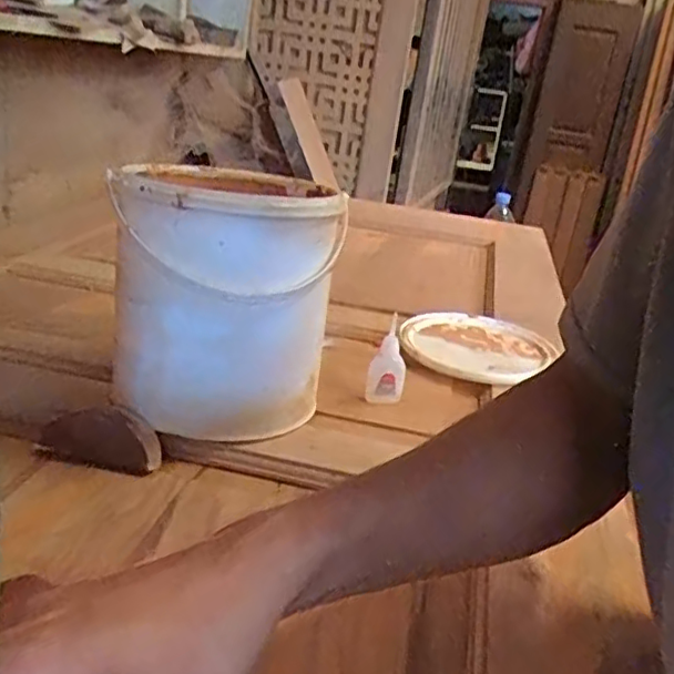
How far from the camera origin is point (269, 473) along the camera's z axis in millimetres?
520

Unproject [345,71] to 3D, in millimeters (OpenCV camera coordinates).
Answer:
(24, -766, 1981)

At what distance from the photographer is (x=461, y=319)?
837 mm

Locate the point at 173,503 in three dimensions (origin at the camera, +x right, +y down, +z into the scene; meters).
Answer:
(-0.113, 0.115, 0.475)

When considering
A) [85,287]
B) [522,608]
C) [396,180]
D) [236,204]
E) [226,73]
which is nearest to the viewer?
[522,608]

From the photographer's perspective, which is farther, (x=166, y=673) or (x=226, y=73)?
(x=226, y=73)

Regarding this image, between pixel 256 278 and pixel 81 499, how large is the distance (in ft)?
0.627

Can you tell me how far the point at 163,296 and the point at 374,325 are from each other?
1.157ft

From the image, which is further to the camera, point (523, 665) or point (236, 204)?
point (236, 204)

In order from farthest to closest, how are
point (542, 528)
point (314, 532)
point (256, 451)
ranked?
1. point (256, 451)
2. point (542, 528)
3. point (314, 532)

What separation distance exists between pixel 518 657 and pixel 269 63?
1.960 metres

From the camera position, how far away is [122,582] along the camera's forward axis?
253mm

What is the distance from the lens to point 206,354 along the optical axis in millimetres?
514

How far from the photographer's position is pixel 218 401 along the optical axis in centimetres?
53.1

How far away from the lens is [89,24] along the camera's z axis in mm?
1039

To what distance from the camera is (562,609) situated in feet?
1.342

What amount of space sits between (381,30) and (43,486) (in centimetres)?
177.4

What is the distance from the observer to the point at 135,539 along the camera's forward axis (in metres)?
0.439

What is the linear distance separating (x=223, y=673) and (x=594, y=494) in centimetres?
22.8

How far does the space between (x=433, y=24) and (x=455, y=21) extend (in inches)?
9.26

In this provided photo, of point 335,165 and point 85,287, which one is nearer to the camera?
point 85,287

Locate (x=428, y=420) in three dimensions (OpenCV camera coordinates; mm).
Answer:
(90, 82, 675)

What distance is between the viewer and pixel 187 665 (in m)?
0.226
